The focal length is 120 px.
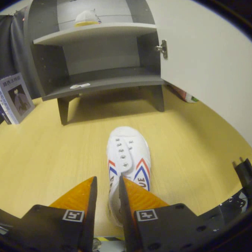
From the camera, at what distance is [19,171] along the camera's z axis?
0.219 meters

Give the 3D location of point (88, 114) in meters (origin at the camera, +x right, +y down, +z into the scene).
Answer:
(-0.136, -0.050, 0.429)

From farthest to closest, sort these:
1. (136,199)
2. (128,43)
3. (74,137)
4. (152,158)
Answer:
(128,43) > (74,137) > (152,158) > (136,199)

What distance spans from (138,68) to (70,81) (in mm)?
294

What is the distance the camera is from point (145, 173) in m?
0.179

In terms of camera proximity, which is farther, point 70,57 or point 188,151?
point 70,57

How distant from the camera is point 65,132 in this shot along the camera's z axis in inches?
13.85

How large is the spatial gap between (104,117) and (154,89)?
20.3 centimetres

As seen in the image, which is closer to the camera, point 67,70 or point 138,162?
point 138,162

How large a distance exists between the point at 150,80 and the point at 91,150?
0.882 feet

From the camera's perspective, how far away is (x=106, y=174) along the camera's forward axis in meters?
0.237

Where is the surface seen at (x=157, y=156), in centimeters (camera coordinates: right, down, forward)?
(7.5, 8.0, 27.1)

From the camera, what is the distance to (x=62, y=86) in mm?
339

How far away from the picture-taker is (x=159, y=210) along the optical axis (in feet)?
0.215

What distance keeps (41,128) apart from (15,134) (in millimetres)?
145

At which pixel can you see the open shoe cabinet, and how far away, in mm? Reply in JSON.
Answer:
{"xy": [95, 54], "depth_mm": 455}

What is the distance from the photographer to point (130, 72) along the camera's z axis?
1.395 ft

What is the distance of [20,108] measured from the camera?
41.0cm
